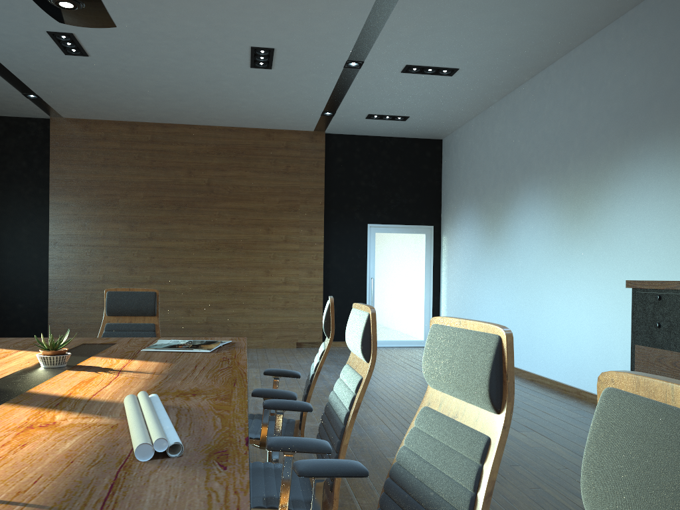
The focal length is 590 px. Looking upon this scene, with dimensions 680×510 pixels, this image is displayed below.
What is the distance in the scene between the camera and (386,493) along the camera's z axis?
66.7 inches

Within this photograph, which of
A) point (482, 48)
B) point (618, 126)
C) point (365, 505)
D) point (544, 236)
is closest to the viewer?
point (365, 505)

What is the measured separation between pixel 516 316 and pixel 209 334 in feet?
16.4

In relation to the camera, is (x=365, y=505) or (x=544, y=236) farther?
(x=544, y=236)

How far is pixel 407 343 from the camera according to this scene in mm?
10469

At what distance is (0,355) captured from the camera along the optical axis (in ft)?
9.97

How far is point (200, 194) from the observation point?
9764 millimetres

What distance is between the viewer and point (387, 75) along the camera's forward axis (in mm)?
7232

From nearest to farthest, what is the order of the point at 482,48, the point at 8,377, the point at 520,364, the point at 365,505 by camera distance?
the point at 8,377, the point at 365,505, the point at 482,48, the point at 520,364

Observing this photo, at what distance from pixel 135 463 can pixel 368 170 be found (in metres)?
9.34

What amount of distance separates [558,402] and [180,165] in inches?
271

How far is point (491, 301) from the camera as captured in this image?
837 centimetres

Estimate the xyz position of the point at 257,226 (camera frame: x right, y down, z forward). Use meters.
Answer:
(-1.38, -0.93, 9.92)

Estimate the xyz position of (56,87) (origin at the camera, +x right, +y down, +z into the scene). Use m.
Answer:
(-3.81, -2.61, 7.90)

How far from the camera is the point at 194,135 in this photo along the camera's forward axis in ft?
32.0

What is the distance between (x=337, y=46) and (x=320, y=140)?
3.75 meters

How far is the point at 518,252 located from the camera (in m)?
7.55

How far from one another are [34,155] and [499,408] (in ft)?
32.6

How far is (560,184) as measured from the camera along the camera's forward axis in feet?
21.5

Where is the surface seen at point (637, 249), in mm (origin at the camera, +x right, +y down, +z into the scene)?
(2661, -293, 5256)

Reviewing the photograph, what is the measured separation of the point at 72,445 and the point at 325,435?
1.08 m

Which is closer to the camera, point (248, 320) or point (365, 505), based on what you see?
point (365, 505)

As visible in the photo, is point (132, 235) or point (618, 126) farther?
point (132, 235)
